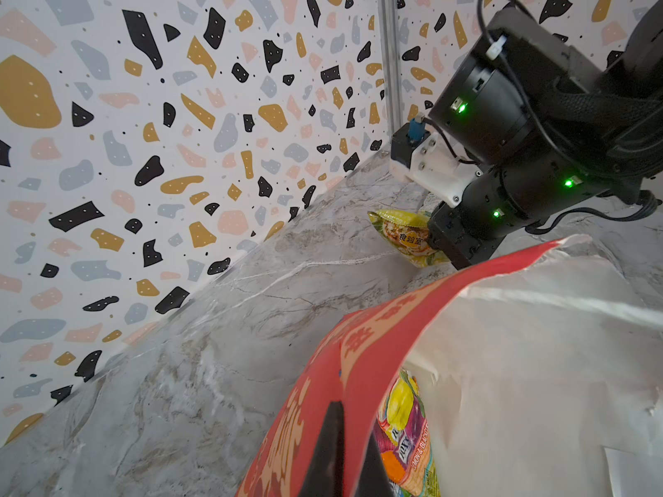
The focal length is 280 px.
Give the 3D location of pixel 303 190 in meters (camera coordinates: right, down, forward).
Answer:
(-0.064, -0.124, 0.655)

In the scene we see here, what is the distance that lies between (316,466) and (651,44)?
0.237 m

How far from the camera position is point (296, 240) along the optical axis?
22.40 inches

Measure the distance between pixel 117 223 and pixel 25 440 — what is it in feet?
1.023

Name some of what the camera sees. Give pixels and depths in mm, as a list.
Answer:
- yellow packet [405,236]: 350 mm

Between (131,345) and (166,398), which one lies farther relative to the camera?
(131,345)

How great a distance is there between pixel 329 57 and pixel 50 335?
2.146 feet

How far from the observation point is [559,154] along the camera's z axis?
0.159 metres

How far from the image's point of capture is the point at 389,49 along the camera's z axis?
0.656 meters

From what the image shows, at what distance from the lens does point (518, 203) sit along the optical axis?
0.199 metres

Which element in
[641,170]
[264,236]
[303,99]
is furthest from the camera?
[264,236]

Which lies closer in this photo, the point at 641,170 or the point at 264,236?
the point at 641,170

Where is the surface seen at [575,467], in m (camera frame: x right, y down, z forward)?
(0.217, 0.182, 0.224)

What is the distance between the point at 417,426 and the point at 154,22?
1.811ft

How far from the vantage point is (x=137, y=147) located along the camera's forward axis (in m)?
0.430

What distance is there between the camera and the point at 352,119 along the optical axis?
675mm

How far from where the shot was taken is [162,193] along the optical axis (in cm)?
47.4

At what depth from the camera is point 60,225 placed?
0.407 m
